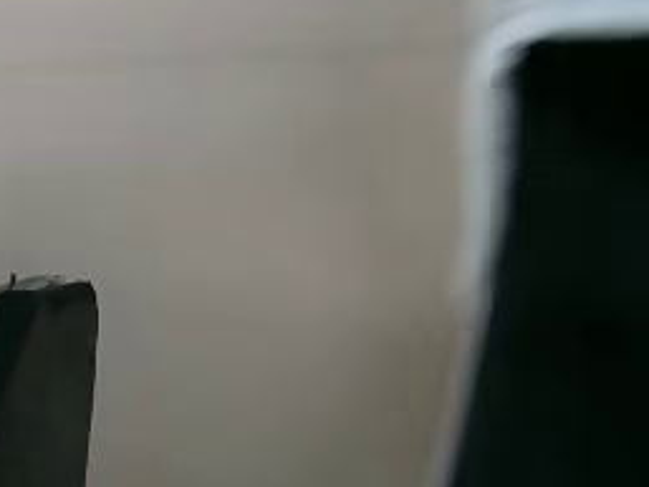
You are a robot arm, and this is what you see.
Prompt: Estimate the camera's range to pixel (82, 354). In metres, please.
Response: 0.096 m.

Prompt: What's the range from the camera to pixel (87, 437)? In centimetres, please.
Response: 9.6 cm.

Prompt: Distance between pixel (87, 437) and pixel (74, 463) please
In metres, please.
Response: 0.005 m.

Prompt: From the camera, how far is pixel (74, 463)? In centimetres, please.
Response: 9.1 cm.

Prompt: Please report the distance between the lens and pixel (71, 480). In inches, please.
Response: 3.5 in.

